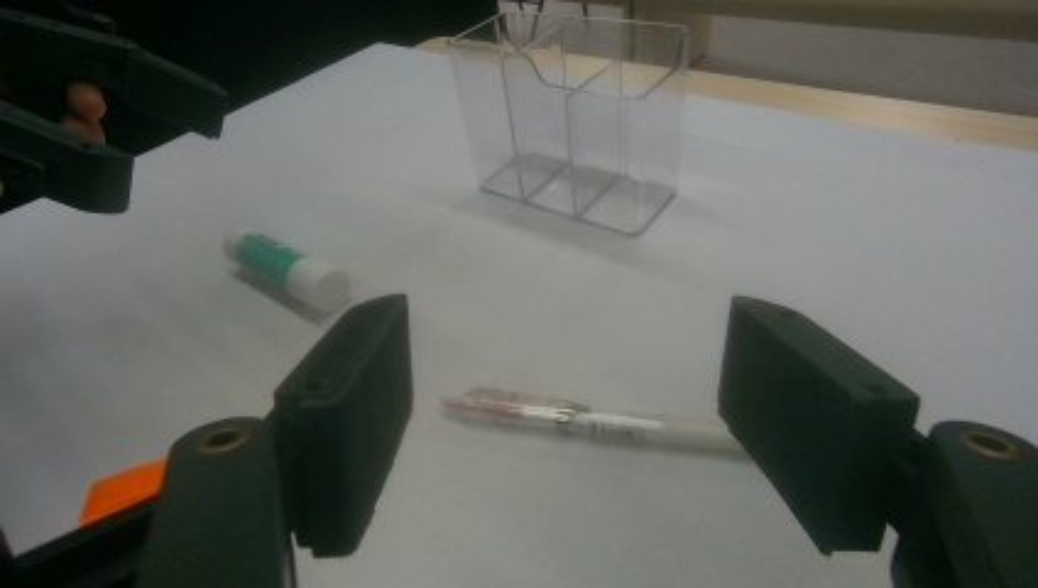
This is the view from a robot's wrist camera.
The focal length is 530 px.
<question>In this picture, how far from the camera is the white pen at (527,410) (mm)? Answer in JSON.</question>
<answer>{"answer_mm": 235}</answer>
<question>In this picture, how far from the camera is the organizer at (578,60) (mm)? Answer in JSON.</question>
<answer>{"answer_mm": 329}</answer>
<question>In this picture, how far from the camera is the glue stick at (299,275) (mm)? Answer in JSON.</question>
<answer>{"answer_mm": 295}</answer>
